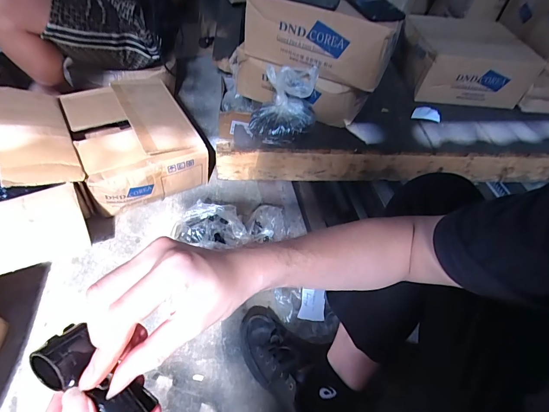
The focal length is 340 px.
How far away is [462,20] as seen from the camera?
117.0 cm

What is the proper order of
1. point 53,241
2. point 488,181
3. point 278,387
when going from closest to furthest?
point 278,387 → point 53,241 → point 488,181

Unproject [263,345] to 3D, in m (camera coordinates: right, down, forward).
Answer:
(-0.019, 0.252, 0.606)

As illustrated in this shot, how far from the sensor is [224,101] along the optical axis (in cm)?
105.6

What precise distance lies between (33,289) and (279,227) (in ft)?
1.735

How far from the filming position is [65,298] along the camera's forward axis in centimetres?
68.3

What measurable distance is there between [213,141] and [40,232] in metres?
0.508

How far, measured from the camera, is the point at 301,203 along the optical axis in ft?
2.921

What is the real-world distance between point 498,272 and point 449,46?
3.535 feet

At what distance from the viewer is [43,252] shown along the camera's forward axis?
0.711 meters

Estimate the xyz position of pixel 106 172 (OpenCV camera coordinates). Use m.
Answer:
(-0.370, -0.074, 0.739)

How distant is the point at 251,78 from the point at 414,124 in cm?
45.8

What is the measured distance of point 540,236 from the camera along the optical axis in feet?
0.853

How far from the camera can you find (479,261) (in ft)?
0.994

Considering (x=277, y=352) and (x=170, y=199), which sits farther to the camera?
(x=170, y=199)

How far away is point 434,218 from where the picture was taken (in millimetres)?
388

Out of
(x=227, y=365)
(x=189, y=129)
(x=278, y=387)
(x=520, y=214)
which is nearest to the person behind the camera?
(x=520, y=214)

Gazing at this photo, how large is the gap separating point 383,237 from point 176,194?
63.4 cm

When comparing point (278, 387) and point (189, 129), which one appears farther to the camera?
point (189, 129)

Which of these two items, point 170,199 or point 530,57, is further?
point 530,57

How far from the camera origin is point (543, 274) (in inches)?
10.36

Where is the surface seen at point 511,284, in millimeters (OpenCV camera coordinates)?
(203, 67, 287)

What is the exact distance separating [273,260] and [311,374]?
334 millimetres
